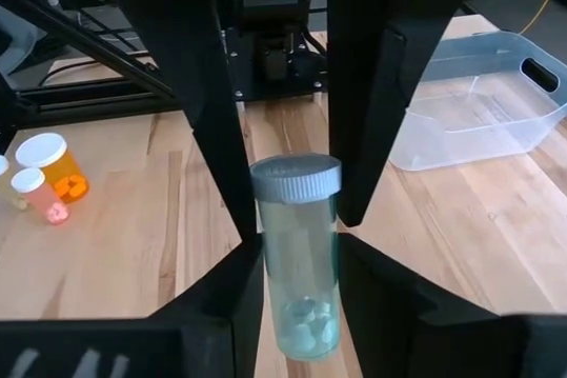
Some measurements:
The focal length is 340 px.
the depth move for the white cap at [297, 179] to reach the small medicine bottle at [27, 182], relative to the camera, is farther
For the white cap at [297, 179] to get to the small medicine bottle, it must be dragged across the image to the left.
